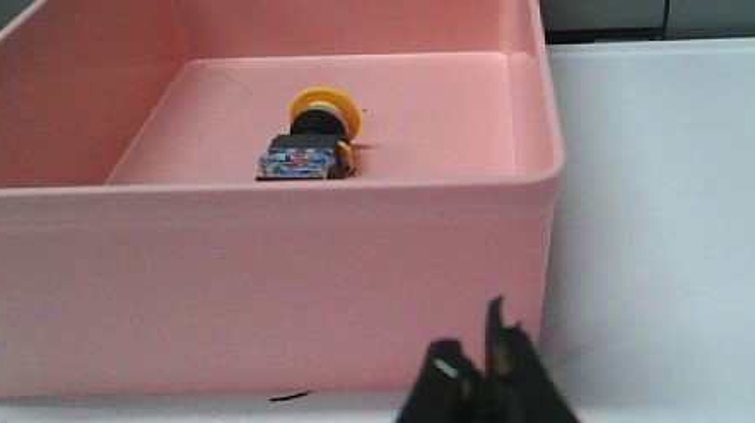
Taken left-right from the claw, the pink bin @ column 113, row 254 is located 4.8 inches to the left.
Along the tool axis, the pink bin sits beyond the tool tip by 6.1 inches.
